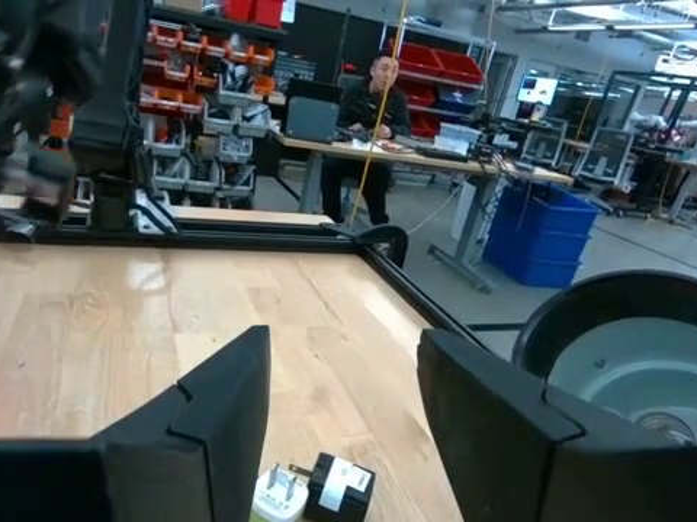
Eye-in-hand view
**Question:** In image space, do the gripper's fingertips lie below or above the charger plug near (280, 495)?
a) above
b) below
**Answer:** a) above

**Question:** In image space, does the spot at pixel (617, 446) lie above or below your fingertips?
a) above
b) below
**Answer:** b) below

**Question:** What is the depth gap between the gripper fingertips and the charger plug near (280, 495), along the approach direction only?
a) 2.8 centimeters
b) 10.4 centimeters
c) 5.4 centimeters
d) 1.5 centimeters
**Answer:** b) 10.4 centimeters

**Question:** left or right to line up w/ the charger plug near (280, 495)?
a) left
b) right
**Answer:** a) left

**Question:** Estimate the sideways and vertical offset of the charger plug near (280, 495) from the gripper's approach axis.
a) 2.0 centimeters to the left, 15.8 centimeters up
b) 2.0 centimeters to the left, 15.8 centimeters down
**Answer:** b) 2.0 centimeters to the left, 15.8 centimeters down

